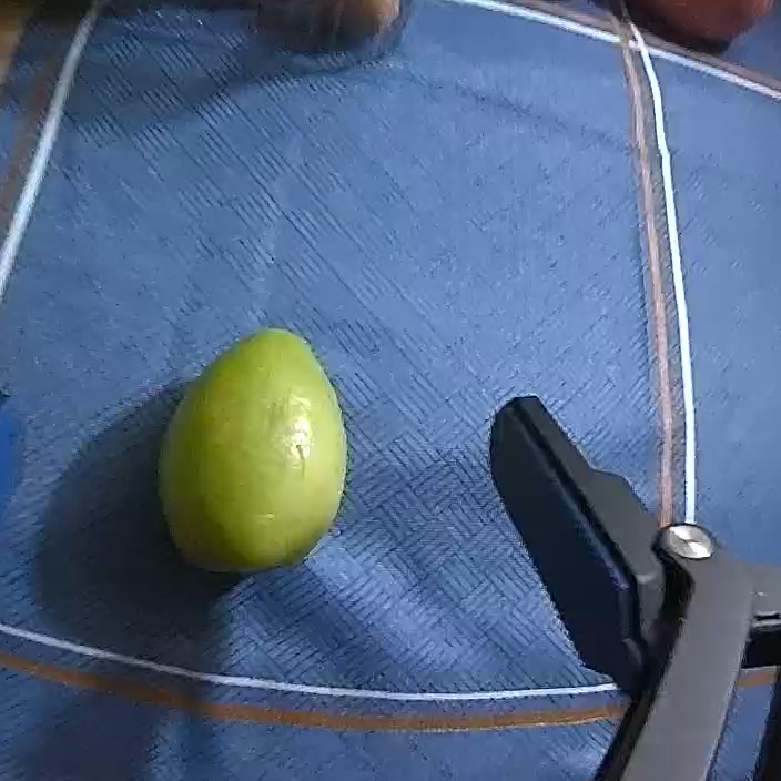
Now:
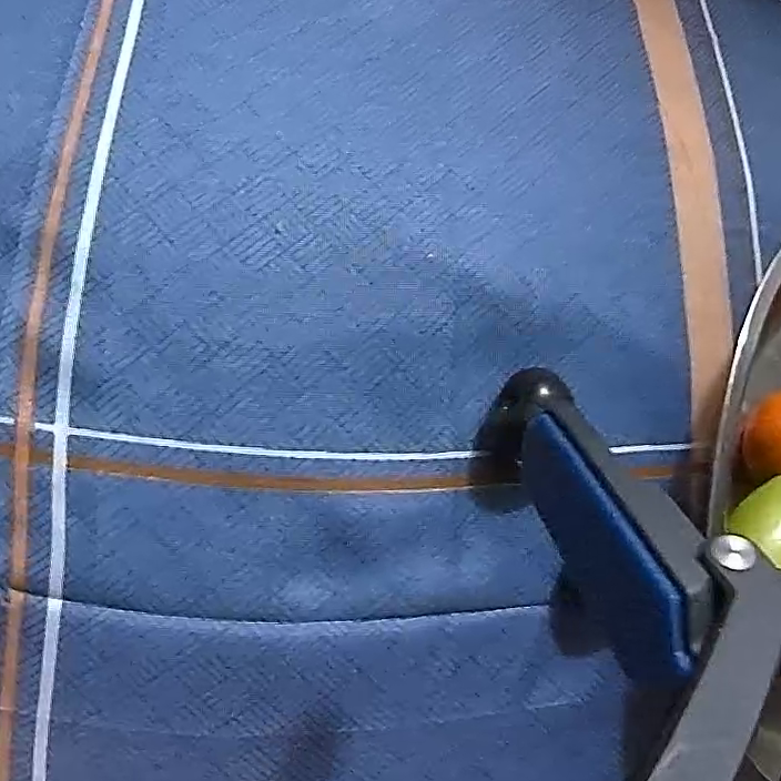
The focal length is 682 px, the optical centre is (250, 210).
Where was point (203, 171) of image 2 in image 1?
[754, 431]
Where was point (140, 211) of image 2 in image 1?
[723, 474]
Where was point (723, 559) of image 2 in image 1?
on the gripper
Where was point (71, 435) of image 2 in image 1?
hidden
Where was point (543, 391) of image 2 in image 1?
out of view
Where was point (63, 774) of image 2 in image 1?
out of view
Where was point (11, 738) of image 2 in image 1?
out of view
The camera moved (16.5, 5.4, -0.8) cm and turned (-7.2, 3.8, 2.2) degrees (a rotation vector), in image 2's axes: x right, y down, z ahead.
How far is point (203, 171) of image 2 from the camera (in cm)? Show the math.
In image 1: (754, 431)
Lens distortion: too large to triangulate
Estimated depth ~ 19.1 cm
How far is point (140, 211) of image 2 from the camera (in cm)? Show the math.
In image 1: (723, 474)
Lens distortion: too large to triangulate
Estimated depth ~ 18.4 cm
